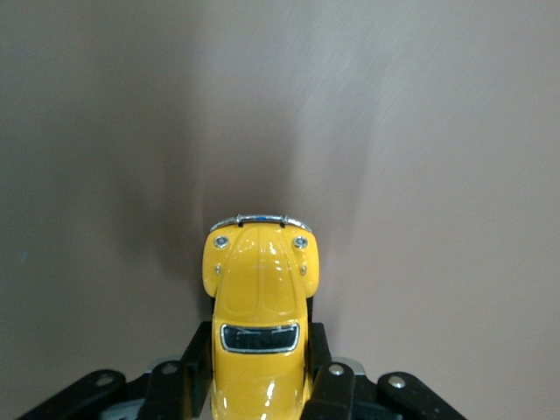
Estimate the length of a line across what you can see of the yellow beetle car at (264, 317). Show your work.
Actual size ≈ 3.5 cm
Edge pixels: (213, 317), (307, 317)
Size in the image = 307 - 213 = 94 px
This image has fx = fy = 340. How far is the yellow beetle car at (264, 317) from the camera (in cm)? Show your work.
Depth = focal length · actual size / size in the image = 340 · 3.5 / 94 = 12.7 cm
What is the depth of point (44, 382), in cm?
17.0
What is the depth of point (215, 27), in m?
0.137
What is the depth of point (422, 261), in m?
0.163
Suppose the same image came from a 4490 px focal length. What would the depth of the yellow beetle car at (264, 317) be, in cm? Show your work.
Depth = focal length · actual size / size in the image = 4490 · 3.5 / 94 = 167.2 cm
